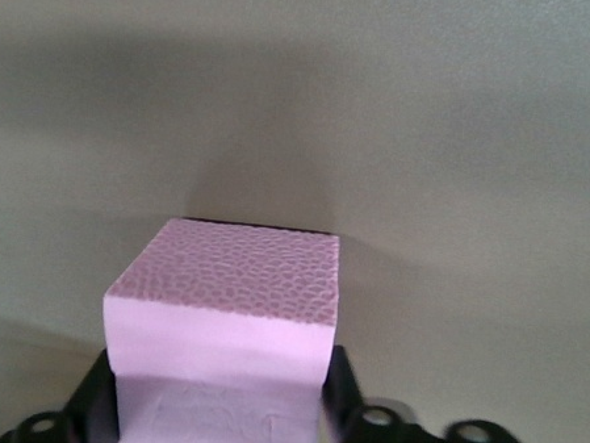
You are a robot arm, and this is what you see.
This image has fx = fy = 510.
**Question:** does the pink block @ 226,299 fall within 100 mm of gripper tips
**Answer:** Yes.

